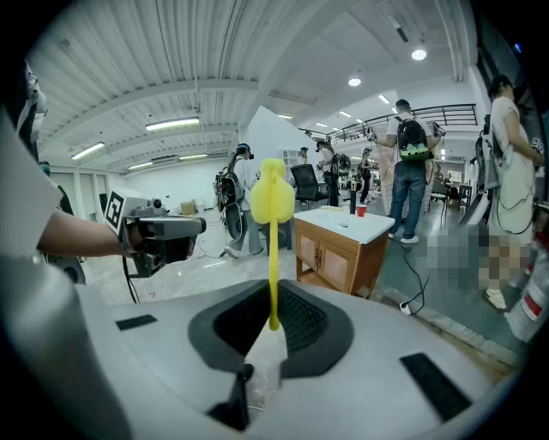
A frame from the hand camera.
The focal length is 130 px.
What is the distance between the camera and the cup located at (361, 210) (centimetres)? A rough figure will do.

Maybe 80 centimetres.

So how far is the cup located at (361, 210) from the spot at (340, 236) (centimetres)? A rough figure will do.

Around 33 centimetres, point to point.

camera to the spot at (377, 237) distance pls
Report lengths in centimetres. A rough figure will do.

The spot at (377, 237) sits about 61 centimetres away.

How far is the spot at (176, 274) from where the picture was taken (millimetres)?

1560 millimetres or so.

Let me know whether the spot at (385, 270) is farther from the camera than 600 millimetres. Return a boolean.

true

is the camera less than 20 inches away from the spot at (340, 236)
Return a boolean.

false

